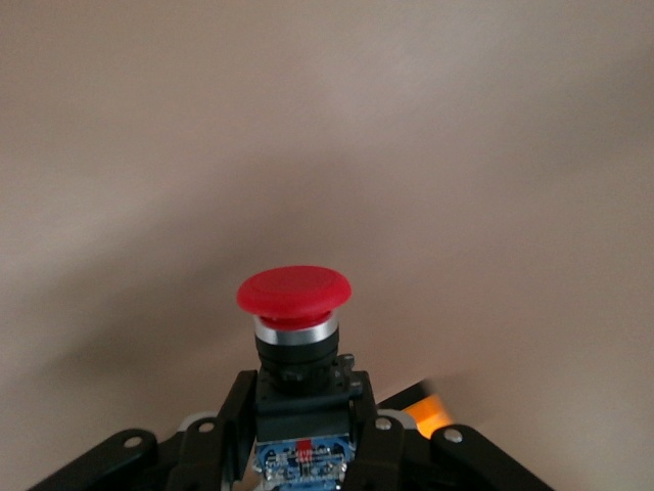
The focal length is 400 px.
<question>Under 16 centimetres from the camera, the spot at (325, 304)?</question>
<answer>yes</answer>
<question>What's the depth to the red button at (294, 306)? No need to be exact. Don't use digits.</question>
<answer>twelve centimetres</answer>
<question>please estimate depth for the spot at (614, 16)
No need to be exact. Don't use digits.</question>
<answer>thirty-seven centimetres</answer>
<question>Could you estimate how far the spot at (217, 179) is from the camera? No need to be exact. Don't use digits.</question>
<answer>forty-one centimetres</answer>
